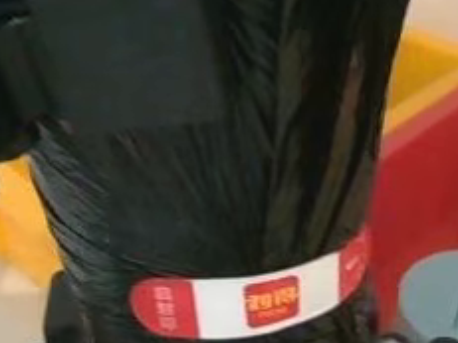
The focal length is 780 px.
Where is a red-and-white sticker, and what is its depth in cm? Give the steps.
Pixel: (207, 308)
Opposite edges: (140, 321), (365, 270)
Span in pixels = √((365 − 140)² + (321 − 270)²) = 231 px
Physical span ≈ 3.6 cm
Distance = focal length × physical span / span in pixels = 780 × 3.6 / 231 = 12.2 cm
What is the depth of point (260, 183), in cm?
10.0
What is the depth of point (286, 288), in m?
0.111
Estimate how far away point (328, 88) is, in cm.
9.7
